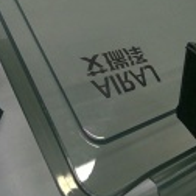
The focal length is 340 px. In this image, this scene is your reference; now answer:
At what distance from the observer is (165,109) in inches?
5.17

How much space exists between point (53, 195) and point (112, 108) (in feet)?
0.114

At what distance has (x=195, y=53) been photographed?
0.293 ft

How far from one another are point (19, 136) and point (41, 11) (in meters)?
0.045

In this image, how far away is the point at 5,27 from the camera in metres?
0.107

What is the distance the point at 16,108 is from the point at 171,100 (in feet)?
0.205

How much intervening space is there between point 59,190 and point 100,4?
0.249 feet

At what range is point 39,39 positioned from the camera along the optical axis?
113 mm

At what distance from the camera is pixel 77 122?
108 millimetres

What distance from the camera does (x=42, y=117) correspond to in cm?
10.3

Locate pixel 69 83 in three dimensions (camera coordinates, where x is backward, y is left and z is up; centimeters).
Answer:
(-11.3, 1.0, 0.5)

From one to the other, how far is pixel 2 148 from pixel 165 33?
0.297 feet

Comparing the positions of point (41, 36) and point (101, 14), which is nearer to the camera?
point (41, 36)

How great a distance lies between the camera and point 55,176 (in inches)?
4.19

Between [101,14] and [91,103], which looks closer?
[91,103]

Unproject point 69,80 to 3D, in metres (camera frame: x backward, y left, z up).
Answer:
(-0.113, 0.010, 0.006)

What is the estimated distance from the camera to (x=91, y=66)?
0.121 m

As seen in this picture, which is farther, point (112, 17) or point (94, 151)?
point (112, 17)

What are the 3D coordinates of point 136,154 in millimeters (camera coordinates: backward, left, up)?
(-115, -12, -18)

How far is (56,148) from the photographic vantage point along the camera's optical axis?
102 mm
